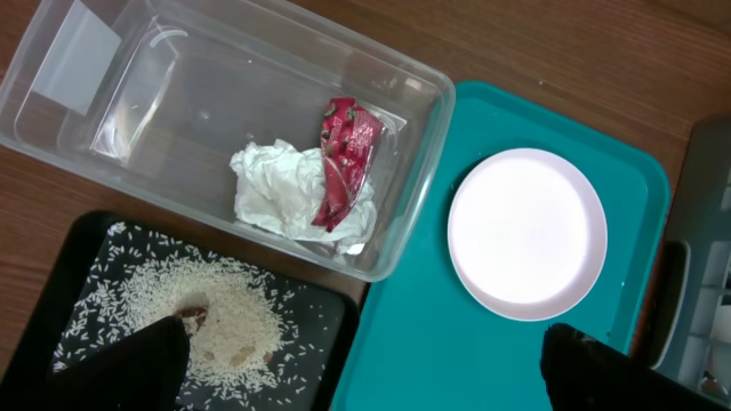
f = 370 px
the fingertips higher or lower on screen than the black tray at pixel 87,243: lower
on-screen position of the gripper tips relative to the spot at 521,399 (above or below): above
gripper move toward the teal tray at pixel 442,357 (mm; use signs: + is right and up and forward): [+82, -248, +215]
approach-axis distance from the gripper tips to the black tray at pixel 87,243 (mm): 229
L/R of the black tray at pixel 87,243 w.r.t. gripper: left
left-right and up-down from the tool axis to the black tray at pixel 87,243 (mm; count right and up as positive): [-267, -115]
